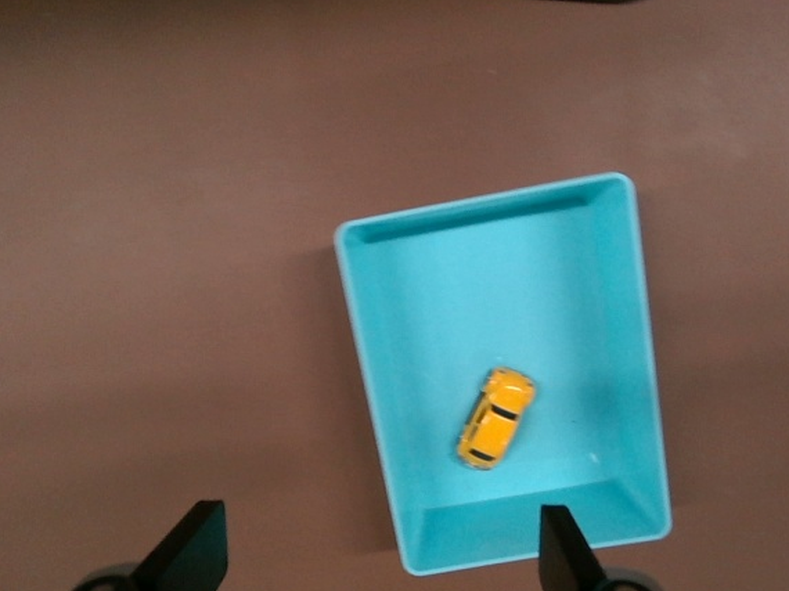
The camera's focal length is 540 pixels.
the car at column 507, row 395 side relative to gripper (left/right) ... Right
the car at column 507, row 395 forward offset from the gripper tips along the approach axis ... 36.3 cm
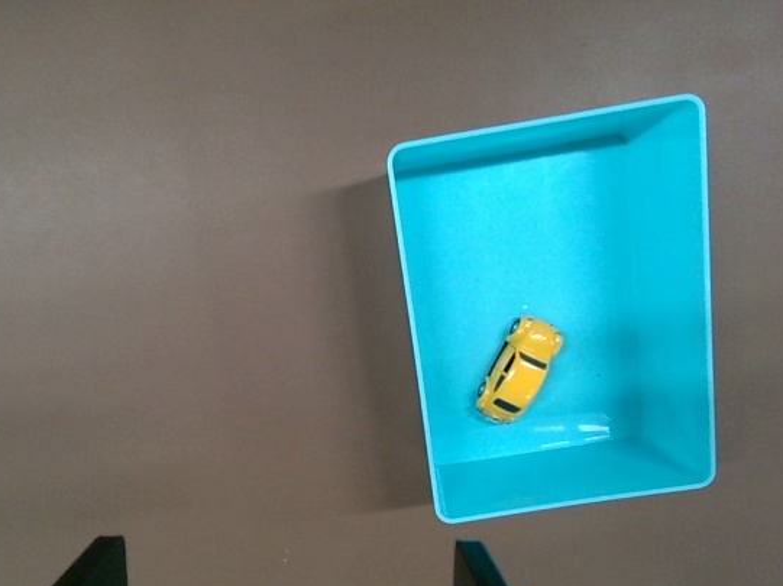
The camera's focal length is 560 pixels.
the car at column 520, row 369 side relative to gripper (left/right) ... Right
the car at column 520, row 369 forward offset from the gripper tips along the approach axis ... 36.5 cm
